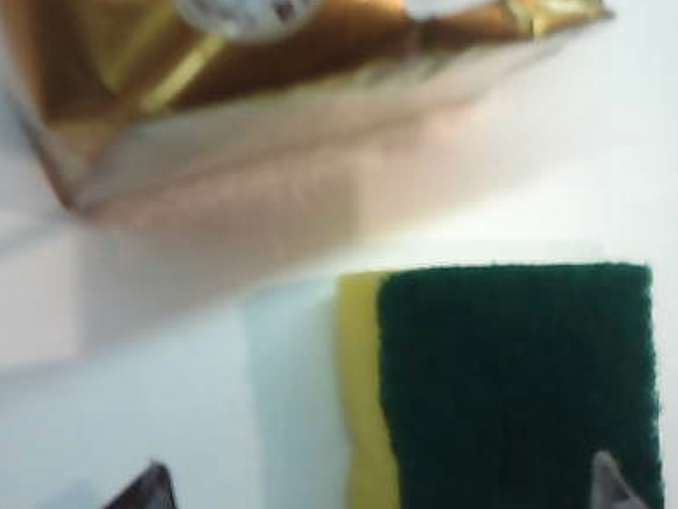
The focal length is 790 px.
Question: How far apart are the fingertips and the sponge at (513, 420) (cm)? A rough figure will do. Say it as you would aloud.
Answer: Seven centimetres

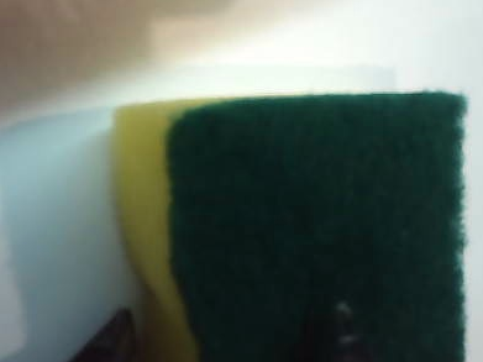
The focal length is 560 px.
Question: How far apart are the fingertips and the sponge at (313, 229) (cm)? A rough figure will do. Say it as you would aloud.
Answer: Two centimetres

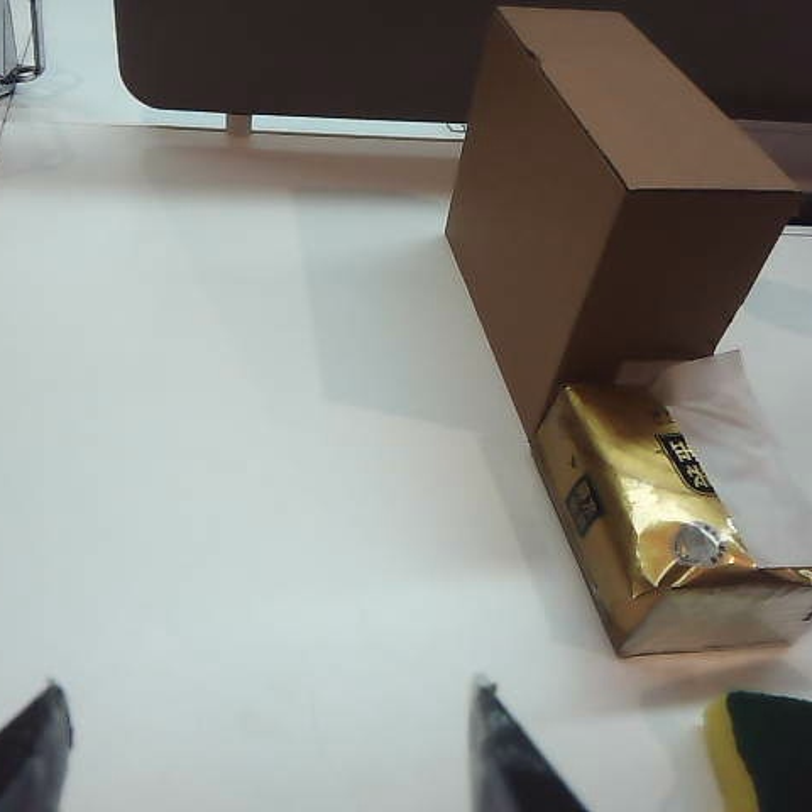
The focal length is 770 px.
Question: How far apart are the fingertips and the cardboard box at (599, 188) (cm)? A rough figure will do. Say it as you would aloud.
Answer: Thirty-five centimetres

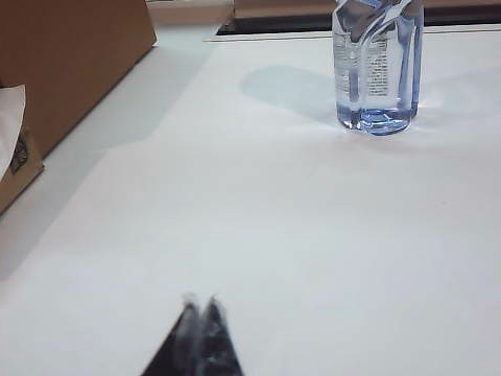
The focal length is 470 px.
Question: How far apart are the fingertips and the bottle (cm)? A rough figure will do. Say it as you would aloud.
Answer: Twenty-six centimetres

